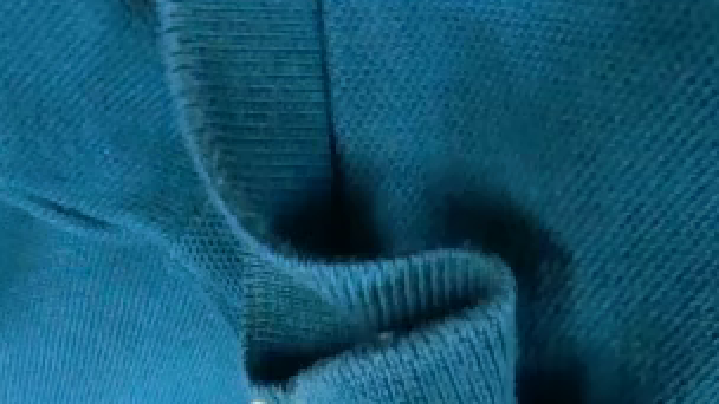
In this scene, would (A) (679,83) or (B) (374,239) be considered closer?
(A) (679,83)

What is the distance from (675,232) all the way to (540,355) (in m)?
0.028

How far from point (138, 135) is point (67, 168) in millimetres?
14

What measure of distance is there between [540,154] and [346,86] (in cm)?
3.2

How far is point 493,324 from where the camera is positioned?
0.095 meters

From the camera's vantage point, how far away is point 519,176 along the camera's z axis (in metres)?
0.115

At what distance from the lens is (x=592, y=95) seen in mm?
108

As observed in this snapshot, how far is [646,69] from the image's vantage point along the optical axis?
0.341 feet

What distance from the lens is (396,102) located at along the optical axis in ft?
0.395

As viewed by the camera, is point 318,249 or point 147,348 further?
point 147,348

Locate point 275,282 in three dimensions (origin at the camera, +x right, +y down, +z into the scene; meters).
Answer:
(-0.012, 0.012, 0.119)

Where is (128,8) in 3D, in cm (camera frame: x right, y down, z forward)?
(-3.6, -3.0, 13.0)

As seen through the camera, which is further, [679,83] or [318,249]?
[318,249]

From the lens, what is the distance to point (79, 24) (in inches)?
5.16

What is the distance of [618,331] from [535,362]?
0.045 feet

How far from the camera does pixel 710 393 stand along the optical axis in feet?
0.334

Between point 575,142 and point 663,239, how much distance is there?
0.062 feet

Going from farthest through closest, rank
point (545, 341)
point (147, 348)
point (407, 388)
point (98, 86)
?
point (147, 348), point (98, 86), point (545, 341), point (407, 388)

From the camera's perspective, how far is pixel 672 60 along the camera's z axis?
0.102m

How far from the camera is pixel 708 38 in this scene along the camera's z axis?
100 millimetres

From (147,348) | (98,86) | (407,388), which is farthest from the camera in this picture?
(147,348)

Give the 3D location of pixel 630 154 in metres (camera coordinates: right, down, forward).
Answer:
(0.039, -0.007, 0.106)

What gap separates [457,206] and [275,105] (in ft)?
0.106
